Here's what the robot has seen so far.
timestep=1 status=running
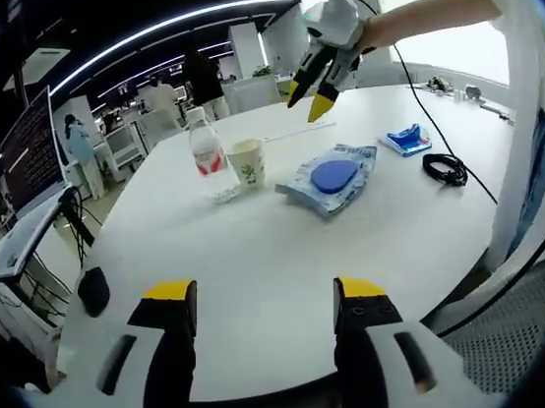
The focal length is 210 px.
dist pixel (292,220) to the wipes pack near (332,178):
11cm.
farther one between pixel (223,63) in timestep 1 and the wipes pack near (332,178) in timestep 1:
Pixel (223,63) in timestep 1.
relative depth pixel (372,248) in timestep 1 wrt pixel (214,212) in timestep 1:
-13cm.
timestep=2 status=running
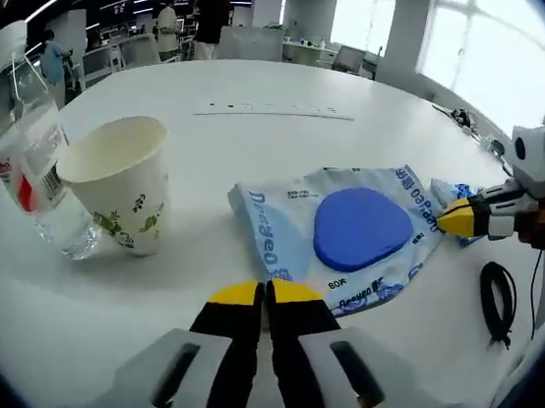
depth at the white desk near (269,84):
45cm.
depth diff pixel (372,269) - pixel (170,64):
-47cm.
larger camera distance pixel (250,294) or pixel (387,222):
Pixel (387,222).
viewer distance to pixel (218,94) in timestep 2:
36cm.
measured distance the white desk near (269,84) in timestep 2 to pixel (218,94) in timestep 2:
16cm.
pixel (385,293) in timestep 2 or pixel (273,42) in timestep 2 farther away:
Pixel (273,42) in timestep 2.
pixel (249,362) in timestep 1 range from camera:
15cm.
